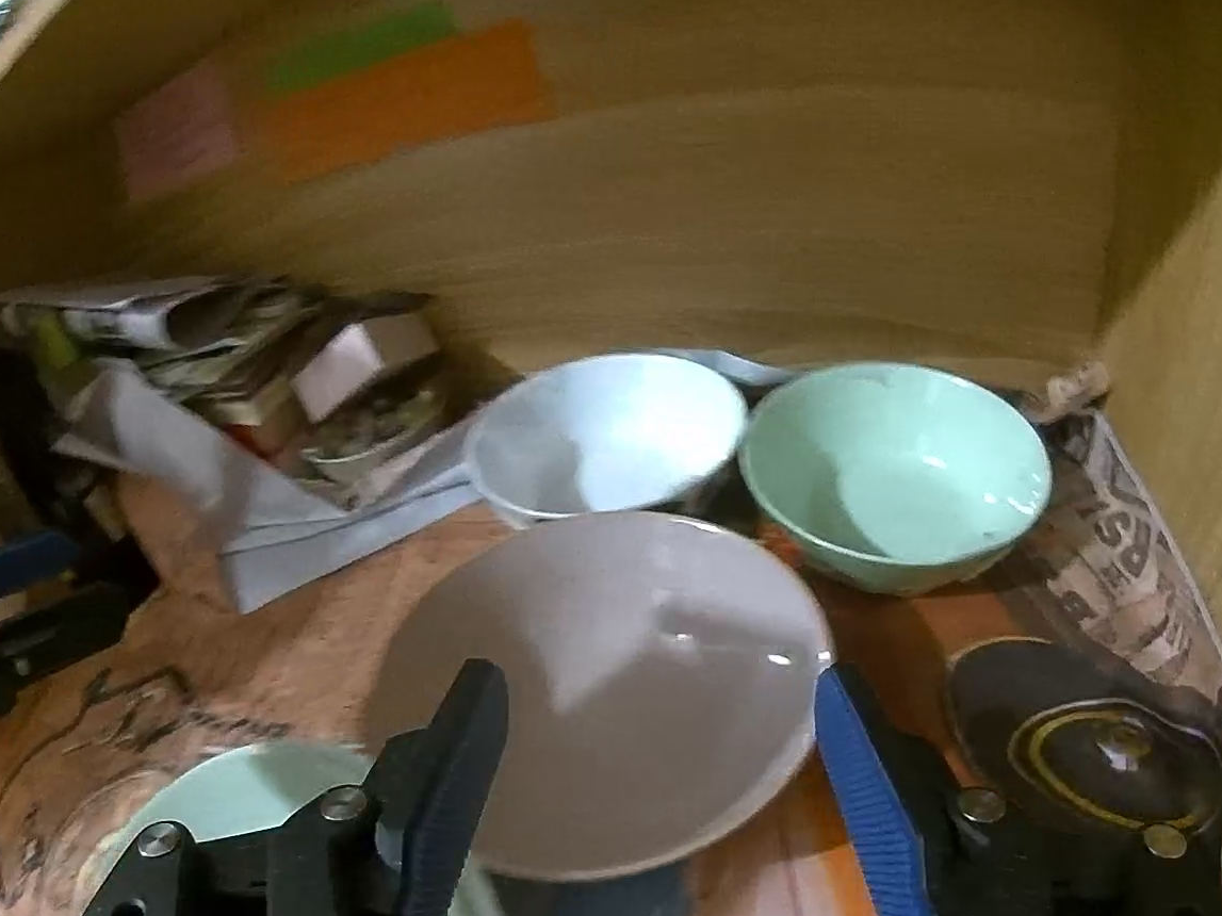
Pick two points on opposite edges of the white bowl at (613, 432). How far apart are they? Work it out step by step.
Actual size ≈ 14.7 cm
Edge pixels: (464, 456), (746, 415)
Apparent size = √((746 − 464)² + (456 − 415)²) = 285 px
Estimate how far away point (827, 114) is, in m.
0.29
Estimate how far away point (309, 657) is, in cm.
30.2
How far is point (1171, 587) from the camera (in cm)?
23.7
